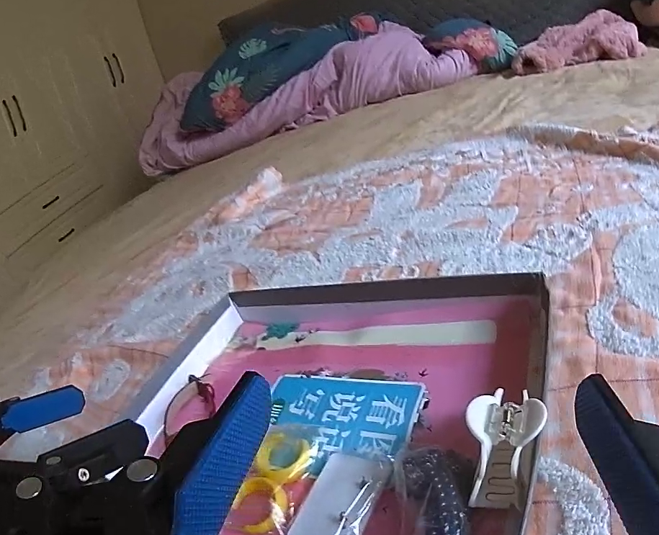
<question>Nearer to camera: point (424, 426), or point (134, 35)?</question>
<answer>point (424, 426)</answer>
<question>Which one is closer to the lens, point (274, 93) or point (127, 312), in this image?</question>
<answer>point (127, 312)</answer>
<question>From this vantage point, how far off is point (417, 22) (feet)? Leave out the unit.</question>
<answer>5.6</answer>
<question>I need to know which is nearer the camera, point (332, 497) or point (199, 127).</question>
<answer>point (332, 497)</answer>
